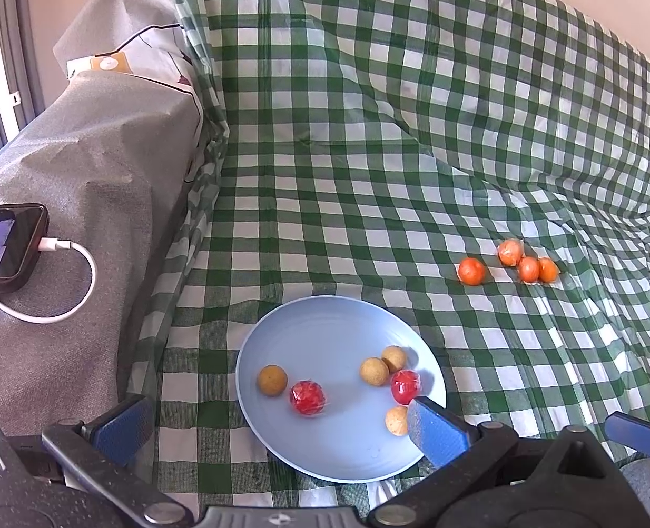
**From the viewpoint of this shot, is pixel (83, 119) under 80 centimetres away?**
yes

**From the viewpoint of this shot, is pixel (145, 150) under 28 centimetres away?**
no

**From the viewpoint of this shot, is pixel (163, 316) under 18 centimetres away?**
no

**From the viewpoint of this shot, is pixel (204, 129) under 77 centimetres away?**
yes

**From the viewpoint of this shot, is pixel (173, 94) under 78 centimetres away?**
yes

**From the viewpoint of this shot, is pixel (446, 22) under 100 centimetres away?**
yes

